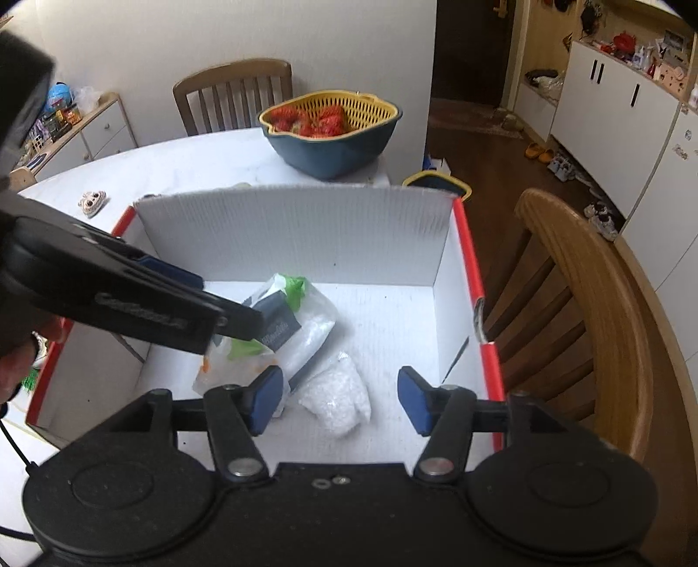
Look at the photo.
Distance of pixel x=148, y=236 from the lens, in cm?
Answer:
~27.1 cm
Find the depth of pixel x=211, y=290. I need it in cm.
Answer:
~31.6 cm
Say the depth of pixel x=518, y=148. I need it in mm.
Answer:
~2020 mm
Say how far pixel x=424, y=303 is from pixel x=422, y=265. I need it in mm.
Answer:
~36 mm
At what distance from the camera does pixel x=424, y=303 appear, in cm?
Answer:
~29.7 cm
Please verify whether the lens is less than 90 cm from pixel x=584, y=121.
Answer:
no
